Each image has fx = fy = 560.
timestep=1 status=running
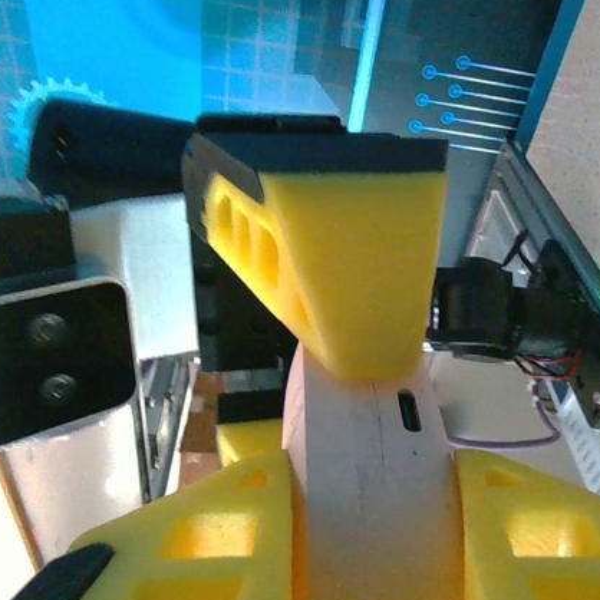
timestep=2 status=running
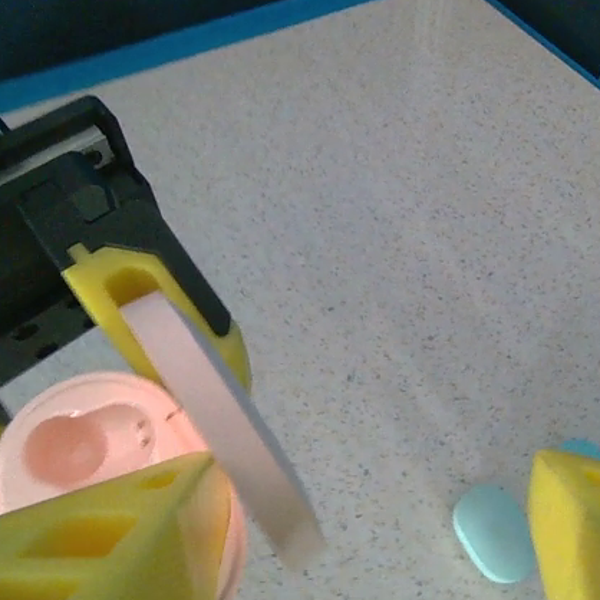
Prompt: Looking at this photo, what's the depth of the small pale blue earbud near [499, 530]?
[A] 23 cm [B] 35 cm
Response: [B] 35 cm

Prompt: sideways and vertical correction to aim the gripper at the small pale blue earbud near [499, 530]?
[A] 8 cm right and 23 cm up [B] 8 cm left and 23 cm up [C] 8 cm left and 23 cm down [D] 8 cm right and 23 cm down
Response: [D] 8 cm right and 23 cm down

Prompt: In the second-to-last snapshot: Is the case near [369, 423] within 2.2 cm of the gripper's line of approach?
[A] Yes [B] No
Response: [A] Yes

